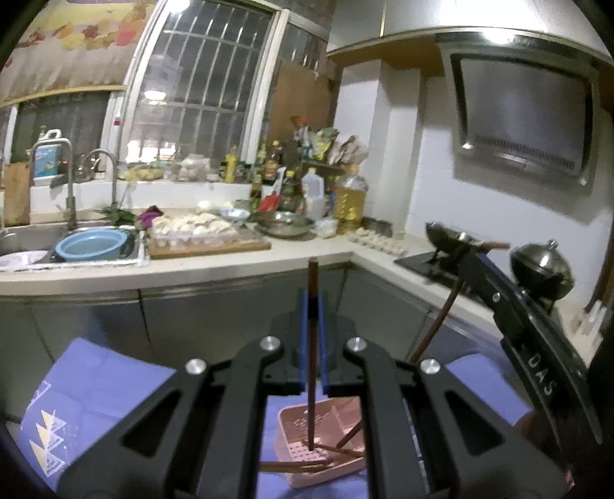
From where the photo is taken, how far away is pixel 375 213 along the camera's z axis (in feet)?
4.344

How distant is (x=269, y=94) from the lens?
3.616 ft

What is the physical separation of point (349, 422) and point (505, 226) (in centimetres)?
110.2

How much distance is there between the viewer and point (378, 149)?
3.938 feet

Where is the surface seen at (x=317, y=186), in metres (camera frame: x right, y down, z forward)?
(0.031, -0.270, 1.116)

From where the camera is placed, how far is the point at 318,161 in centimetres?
113.9

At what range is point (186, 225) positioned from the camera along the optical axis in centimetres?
66.3

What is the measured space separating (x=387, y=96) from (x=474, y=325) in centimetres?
122.5

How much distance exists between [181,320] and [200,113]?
107.2 centimetres

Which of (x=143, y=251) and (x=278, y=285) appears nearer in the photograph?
(x=143, y=251)

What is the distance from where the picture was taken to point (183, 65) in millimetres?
862

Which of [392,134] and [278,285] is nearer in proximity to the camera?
[278,285]

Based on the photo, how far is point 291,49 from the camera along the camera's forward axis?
44.72 inches

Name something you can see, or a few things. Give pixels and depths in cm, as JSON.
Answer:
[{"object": "pink basket", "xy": [292, 418], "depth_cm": 24.3}]

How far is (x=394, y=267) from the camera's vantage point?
0.812 m

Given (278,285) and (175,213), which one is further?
(175,213)

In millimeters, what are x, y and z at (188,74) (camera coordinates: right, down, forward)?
(-661, -905, 908)

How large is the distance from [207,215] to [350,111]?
1007 mm
